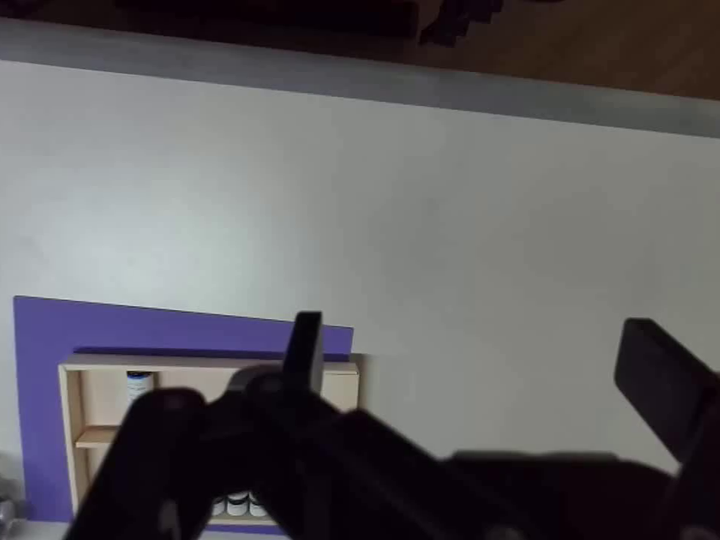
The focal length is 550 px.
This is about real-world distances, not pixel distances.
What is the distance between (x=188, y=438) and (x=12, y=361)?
0.555 meters

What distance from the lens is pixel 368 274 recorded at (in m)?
0.548

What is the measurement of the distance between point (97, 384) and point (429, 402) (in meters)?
0.346

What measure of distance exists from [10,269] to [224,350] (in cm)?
21.1

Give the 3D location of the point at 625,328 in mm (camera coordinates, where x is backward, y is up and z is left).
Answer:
(-157, -17, -76)

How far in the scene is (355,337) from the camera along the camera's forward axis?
0.568 m

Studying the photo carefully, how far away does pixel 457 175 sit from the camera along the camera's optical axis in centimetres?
52.6

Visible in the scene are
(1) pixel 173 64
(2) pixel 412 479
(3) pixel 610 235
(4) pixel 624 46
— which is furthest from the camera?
(4) pixel 624 46

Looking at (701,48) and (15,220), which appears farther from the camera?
(701,48)

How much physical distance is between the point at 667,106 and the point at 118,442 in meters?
0.594

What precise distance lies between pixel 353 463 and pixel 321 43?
139.7 cm

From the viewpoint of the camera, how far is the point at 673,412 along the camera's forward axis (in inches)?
5.15

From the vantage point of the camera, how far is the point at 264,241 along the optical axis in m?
0.532

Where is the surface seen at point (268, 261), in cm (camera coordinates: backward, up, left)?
(-53.8, 0.8, 8.9)

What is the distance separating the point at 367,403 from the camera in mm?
593

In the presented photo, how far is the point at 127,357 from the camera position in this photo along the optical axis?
0.552 metres

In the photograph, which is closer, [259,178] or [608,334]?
[259,178]

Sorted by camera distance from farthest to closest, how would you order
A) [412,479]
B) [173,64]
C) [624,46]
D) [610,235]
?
[624,46] > [610,235] > [173,64] > [412,479]

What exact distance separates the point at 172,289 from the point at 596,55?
134.4cm

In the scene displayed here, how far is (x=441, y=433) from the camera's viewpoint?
0.612m

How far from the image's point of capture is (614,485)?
89 mm

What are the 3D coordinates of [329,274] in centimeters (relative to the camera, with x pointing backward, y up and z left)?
(-54.6, -0.4, 3.0)

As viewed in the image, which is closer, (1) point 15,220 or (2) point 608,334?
(1) point 15,220
